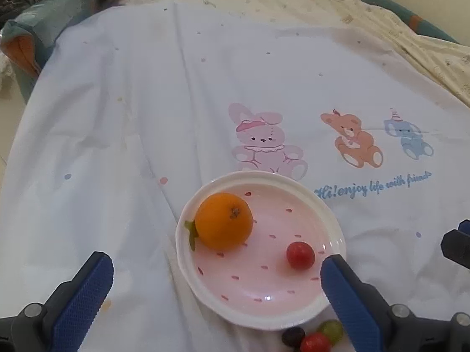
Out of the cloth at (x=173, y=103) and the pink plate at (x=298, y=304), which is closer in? The pink plate.
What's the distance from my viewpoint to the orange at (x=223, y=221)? 259 mm.
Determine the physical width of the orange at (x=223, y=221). 61 mm.
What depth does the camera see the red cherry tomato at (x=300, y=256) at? 270 mm.
